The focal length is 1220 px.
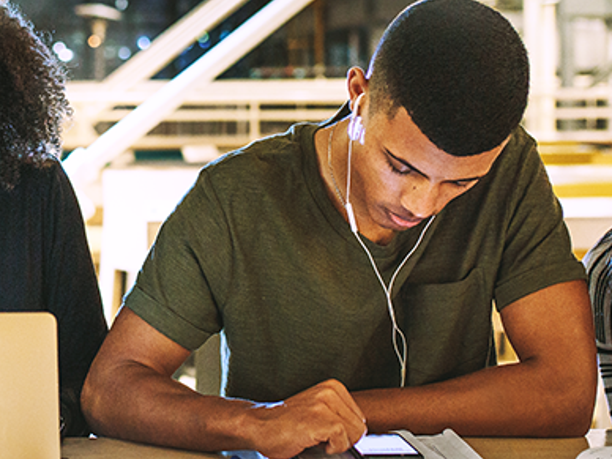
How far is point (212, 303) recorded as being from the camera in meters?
1.77

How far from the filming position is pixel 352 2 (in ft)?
47.6

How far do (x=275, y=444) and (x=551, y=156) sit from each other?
5.23 metres

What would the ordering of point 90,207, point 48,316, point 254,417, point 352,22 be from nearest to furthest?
point 48,316, point 254,417, point 90,207, point 352,22

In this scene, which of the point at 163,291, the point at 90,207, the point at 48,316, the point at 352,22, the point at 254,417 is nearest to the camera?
the point at 48,316

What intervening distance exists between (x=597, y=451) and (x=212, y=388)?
691 millimetres

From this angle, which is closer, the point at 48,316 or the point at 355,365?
the point at 48,316

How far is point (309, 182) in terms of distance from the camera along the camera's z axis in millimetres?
1798

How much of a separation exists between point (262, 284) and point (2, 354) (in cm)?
62

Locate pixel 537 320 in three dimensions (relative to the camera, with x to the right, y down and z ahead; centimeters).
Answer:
(32, 13, 178)

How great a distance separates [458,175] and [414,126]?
0.27 ft

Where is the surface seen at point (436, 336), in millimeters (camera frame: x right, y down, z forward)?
(184, 155, 1802)

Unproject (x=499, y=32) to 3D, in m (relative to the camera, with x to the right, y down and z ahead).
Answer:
(0.24, -0.25, 1.59)

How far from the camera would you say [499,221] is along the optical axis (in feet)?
5.98

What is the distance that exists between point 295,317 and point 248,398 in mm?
151

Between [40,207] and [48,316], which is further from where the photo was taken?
[40,207]

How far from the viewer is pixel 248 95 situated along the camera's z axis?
7.89 metres

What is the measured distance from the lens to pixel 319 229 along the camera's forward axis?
5.83 ft

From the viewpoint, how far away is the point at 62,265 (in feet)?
6.25

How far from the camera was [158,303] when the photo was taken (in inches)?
67.1

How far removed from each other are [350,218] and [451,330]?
221mm

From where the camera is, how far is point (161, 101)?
308cm

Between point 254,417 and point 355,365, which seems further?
point 355,365
